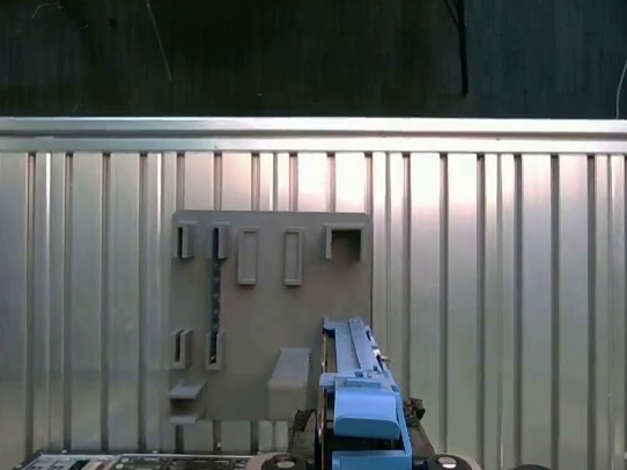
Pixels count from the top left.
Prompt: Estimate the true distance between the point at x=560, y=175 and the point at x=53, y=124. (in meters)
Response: around 0.539 meters

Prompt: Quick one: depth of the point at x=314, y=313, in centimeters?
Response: around 47.0 centimeters

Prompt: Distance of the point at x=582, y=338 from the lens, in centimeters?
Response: around 47.3 centimeters

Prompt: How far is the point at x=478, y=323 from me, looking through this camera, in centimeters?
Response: around 47.6 centimeters

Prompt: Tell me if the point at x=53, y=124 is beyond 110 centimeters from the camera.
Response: no

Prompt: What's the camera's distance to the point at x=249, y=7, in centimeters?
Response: around 132.7 centimeters

